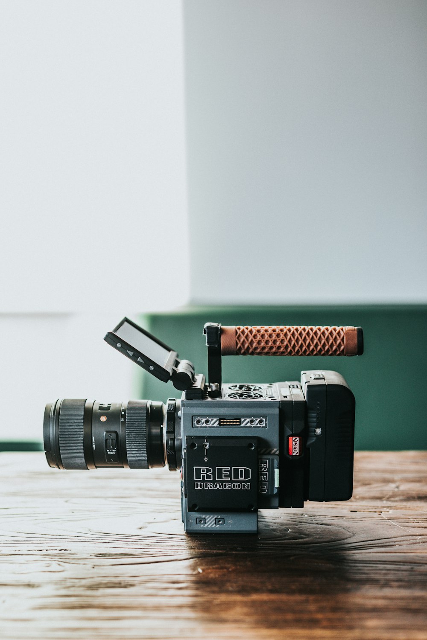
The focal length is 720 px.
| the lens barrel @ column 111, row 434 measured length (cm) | 14.3 |
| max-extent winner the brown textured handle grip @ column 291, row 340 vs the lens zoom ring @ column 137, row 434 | brown textured handle grip |
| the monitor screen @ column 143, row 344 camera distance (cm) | 77.0 |
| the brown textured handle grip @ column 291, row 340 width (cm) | 2.9 |
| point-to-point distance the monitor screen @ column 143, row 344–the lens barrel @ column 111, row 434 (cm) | 10.2 |
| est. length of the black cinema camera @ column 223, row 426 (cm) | 31.3 |
